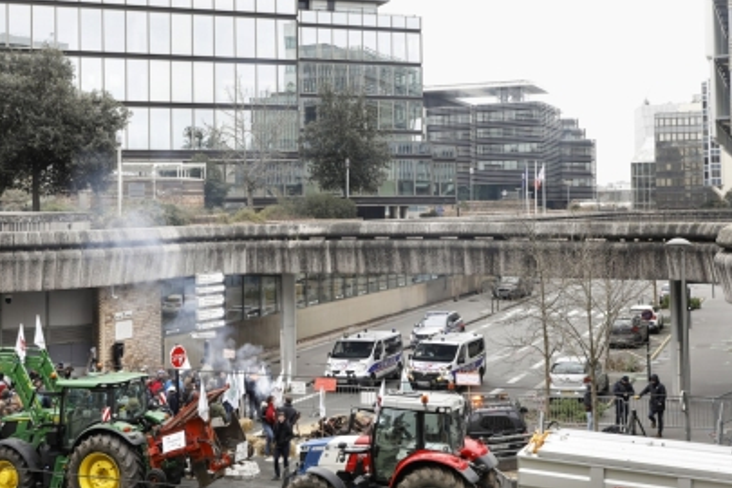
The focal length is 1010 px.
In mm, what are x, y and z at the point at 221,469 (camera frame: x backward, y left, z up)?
(-17981, 2592, -4035)

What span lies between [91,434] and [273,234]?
64.7 ft

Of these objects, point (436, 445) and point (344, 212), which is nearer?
point (436, 445)

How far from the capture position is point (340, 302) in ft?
176

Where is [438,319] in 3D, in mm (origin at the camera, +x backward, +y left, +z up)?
(-49984, -3558, -3702)

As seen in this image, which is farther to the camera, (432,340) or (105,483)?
(432,340)

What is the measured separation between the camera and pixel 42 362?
2180 cm

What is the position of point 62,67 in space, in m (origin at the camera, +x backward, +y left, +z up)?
(-41.66, 12.56, 7.29)

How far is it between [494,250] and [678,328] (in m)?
6.32

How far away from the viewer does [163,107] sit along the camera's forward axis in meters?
61.2

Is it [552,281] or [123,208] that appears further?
[123,208]

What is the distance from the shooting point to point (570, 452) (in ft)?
50.4

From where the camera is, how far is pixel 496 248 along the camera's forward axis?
111 feet

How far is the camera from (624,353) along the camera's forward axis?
46453 millimetres

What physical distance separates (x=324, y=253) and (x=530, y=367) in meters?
11.1

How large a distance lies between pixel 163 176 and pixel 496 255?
31.2 meters

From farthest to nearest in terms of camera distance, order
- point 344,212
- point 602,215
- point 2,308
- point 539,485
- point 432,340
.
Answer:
point 602,215 > point 344,212 > point 432,340 > point 2,308 > point 539,485

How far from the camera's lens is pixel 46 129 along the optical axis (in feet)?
132

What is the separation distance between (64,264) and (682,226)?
61.5 feet

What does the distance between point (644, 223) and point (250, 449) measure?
1498cm

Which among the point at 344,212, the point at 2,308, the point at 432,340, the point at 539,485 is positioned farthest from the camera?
the point at 344,212

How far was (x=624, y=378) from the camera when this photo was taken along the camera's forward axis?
1088 inches

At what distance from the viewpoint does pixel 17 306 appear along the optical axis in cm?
3139
